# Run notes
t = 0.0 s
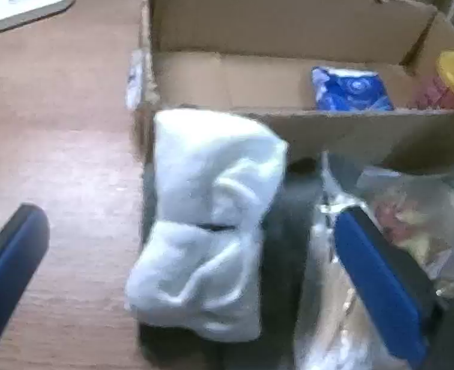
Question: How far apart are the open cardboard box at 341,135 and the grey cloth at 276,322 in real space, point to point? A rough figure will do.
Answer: ~9 cm

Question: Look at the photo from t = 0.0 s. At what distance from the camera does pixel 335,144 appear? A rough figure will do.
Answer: ~18 cm

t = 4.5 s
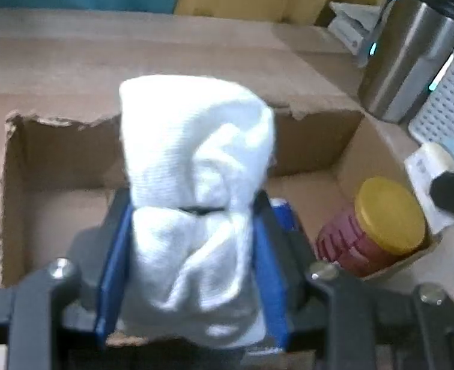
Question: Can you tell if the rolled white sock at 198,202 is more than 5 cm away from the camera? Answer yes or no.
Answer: Yes

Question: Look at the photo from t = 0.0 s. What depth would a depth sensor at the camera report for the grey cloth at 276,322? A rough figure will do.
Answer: ~16 cm

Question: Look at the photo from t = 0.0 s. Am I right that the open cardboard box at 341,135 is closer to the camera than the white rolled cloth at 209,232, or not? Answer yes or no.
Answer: No

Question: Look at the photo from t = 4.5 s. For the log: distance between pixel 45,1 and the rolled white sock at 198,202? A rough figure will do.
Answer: ~39 cm

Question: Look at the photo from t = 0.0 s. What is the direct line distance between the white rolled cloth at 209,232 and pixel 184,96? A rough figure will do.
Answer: ~13 cm

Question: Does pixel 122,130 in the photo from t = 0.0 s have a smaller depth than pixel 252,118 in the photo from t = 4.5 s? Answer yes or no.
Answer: No

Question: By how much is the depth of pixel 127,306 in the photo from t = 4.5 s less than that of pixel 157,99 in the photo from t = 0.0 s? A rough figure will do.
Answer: 4 cm

